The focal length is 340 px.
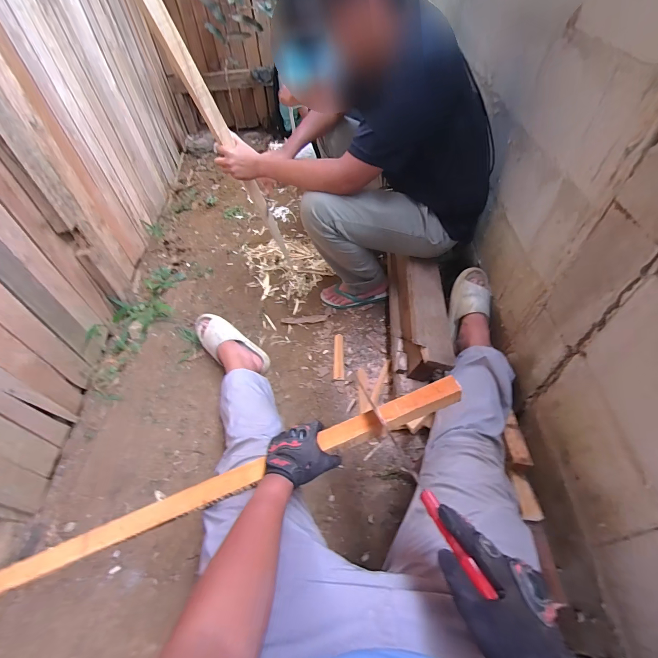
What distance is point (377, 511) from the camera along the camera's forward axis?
85.7 centimetres

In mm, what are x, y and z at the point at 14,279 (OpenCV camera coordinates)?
(-850, -133, 913)

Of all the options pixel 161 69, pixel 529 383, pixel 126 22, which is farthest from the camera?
pixel 161 69

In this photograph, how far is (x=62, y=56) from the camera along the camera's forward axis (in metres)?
1.207

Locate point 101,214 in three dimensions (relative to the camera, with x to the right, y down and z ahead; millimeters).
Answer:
(-875, -441, 1300)

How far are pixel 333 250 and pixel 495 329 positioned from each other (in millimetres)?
545

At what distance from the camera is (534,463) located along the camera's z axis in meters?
0.799

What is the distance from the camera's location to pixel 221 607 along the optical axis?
372mm

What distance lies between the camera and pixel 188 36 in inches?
82.06

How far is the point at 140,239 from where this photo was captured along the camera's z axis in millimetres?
1578

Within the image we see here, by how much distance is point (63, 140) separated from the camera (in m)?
1.144

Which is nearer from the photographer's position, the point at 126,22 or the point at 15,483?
the point at 15,483

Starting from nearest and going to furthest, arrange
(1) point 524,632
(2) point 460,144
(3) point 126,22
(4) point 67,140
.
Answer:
1. (1) point 524,632
2. (2) point 460,144
3. (4) point 67,140
4. (3) point 126,22

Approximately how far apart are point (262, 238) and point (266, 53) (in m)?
1.491

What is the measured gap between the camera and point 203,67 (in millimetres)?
2208

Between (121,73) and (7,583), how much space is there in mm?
2004

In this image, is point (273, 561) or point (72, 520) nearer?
point (273, 561)

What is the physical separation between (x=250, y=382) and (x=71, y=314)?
2.173ft

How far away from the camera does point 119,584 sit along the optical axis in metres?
0.825

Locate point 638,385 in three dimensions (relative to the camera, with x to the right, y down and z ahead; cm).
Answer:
(47.5, 8.7, 51.8)

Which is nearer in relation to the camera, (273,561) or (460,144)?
(273,561)

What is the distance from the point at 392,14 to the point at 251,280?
3.057 ft

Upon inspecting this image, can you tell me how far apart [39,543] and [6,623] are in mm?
160
